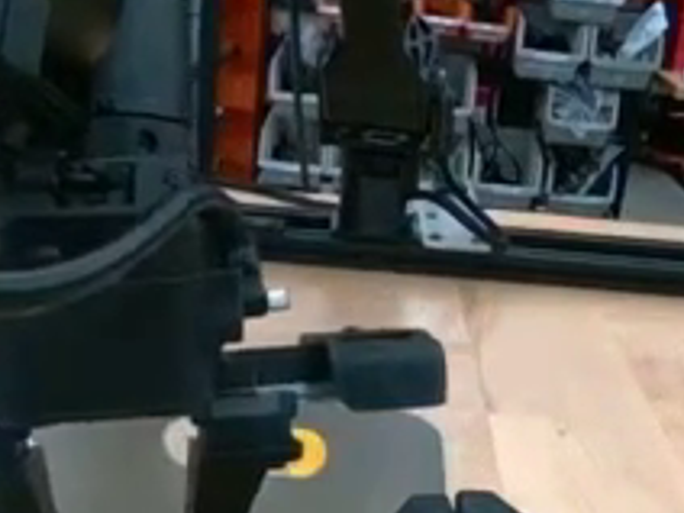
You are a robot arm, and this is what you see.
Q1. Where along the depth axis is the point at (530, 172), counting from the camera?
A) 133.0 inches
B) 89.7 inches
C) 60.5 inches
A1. B)

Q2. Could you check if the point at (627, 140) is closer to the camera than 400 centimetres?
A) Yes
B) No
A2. A)

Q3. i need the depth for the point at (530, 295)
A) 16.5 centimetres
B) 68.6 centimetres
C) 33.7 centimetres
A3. B)

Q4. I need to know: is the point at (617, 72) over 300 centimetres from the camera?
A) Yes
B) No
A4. B)

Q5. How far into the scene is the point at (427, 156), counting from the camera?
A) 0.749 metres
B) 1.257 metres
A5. A)

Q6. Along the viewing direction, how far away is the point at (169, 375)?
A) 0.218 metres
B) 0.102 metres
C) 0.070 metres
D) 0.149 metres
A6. A)

